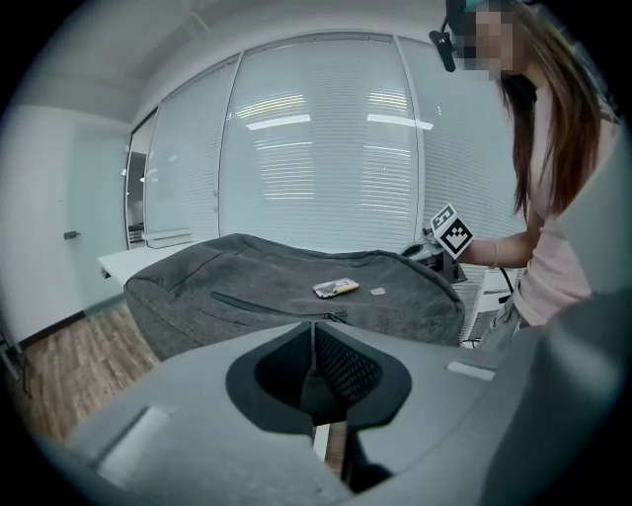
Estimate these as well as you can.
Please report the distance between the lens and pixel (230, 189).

~784mm

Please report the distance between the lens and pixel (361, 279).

~273mm

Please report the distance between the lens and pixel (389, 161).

~624mm

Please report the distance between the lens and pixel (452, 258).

~228mm

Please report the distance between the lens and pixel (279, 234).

~790mm

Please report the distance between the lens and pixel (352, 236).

~729mm

